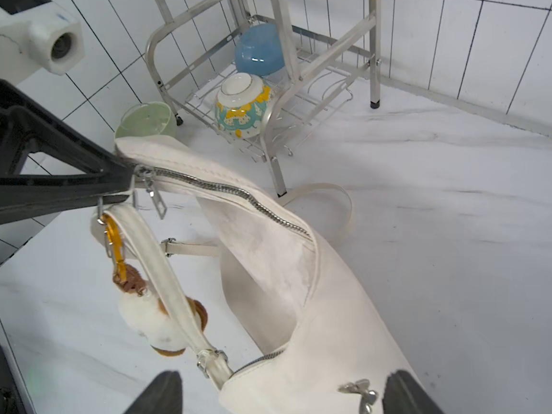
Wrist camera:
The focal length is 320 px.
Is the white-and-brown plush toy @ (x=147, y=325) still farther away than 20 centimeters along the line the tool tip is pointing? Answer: no
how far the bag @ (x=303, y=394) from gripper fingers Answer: Right now, the bag @ (x=303, y=394) is 12.8 centimeters from the gripper tips.
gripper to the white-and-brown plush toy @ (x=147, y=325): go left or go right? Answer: To grasp the white-and-brown plush toy @ (x=147, y=325), the jaws have to slide left.
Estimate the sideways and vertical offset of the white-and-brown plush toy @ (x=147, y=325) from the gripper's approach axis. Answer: In gripper coordinates, pointing the fingers straight at the white-and-brown plush toy @ (x=147, y=325) calls for a shift of 10.2 centimeters to the left and 9.2 centimeters down.
